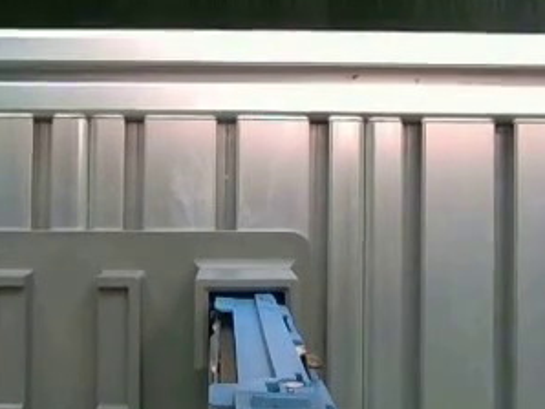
Q: distance camera the point at (90, 316)
[A] 635 millimetres
[B] 299 millimetres
A: B
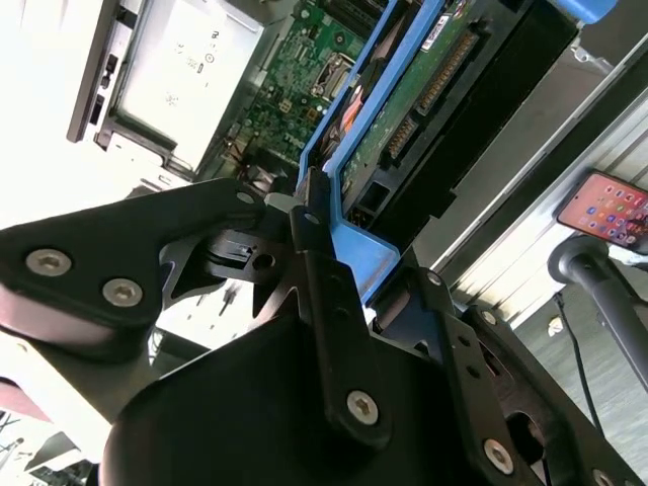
Q: distance camera the point at (259, 211)
[A] 109 millimetres
[B] 61 millimetres
A: A
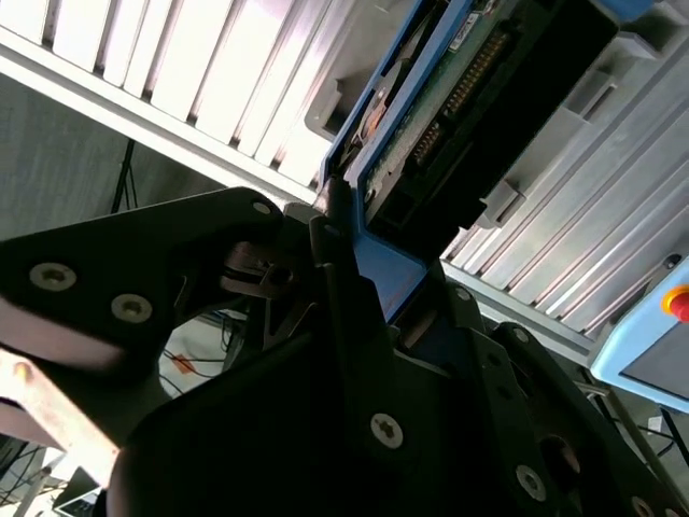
Q: distance camera the point at (27, 109)
[A] 4970 millimetres
[B] 2393 millimetres
[C] 1152 millimetres
A: C
